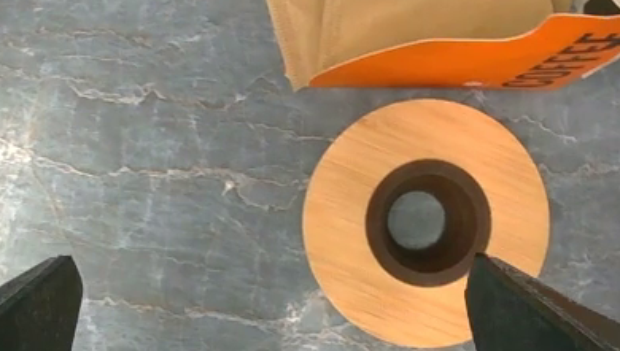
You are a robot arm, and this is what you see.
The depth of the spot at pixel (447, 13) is 312 mm.
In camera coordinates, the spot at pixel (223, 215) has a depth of 351 mm.
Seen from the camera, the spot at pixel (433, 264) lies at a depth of 339 mm.
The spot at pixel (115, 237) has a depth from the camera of 347 mm.
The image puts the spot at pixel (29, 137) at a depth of 344 mm.
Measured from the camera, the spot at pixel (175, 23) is 351 mm away.
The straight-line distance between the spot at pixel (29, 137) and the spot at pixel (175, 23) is 95 mm.
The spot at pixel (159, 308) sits 348 mm from the camera.
